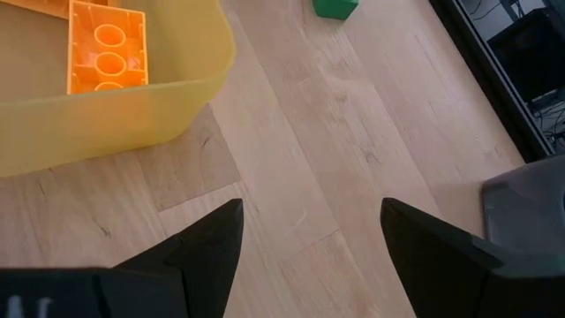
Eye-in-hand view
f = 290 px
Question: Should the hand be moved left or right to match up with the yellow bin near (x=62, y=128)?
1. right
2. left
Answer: 2

